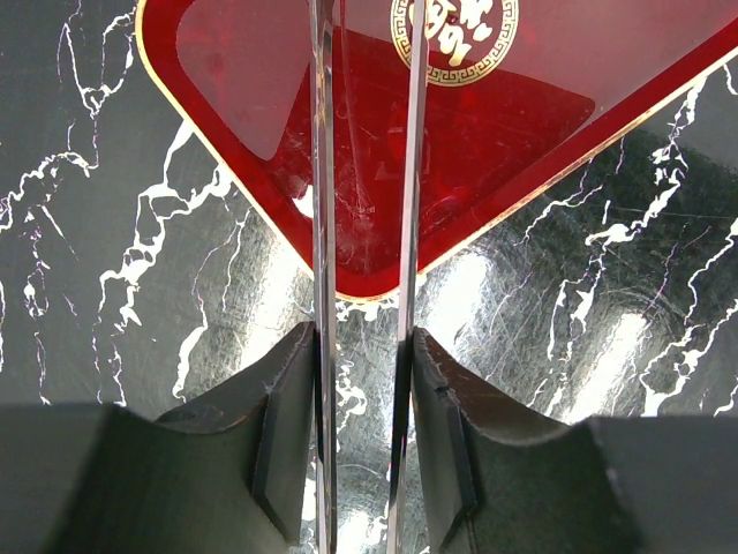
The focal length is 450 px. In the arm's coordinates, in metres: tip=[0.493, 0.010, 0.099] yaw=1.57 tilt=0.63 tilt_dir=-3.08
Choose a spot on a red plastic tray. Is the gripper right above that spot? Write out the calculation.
Red plastic tray: pixel (539, 83)
Where the gripper would land: (373, 283)
Gap right in the picture ≈ 0.073 m
Gap up in the picture ≈ 0.093 m
Picture right, in the arm's axes = (cos(yaw), sin(yaw)) = (cos(1.57), sin(1.57)) = (0.001, 1.000)
Picture up, in the arm's axes = (-sin(yaw), cos(yaw)) = (-1.000, 0.001)
Move = gap right × picture right + gap up × picture up = 0.073 × (0.001, 1.000) + 0.093 × (-1.000, 0.001) = (-0.093, 0.073) m
Target = tip + move = (0.493, 0.010) + (-0.093, 0.073) = (0.400, 0.083) m
Length of the move = √((-0.093)² + 0.073²) = 0.118 m
Lined up (within 0.02 m)? 0.118 ≥ 0.02, so no
